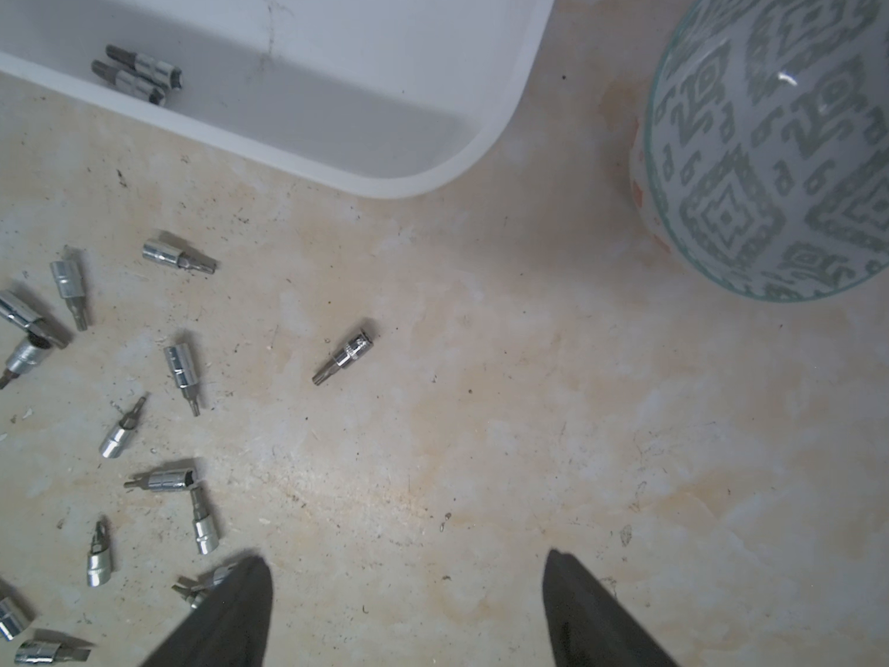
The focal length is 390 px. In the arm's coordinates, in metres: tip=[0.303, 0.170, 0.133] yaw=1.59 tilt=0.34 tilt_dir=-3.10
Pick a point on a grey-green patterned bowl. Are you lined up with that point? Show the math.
Grey-green patterned bowl: at (805, 132)
Where the gripper would land: (412, 404)
Offset right in the image ≈ 0.176 m
Offset up in the image ≈ 0.126 m
Image right, in the arm's axes = (cos(yaw), sin(yaw)) = (cos(1.59), sin(1.59)) = (-0.019, 1.000)
Image up, in the arm's axes = (-sin(yaw), cos(yaw)) = (-1.000, -0.019)
Move = offset right × image right + offset up × image up = 0.176 × (-0.019, 1.000) + 0.126 × (-1.000, -0.019) = (-0.129, 0.174) m
New position = tip + move = (0.303, 0.170) + (-0.129, 0.174) = (0.174, 0.344) m
Distance to move = √((-0.129)² + 0.174²) = 0.217 m
Lined up (within 0.02 m)? 0.217 ≥ 0.02, so no
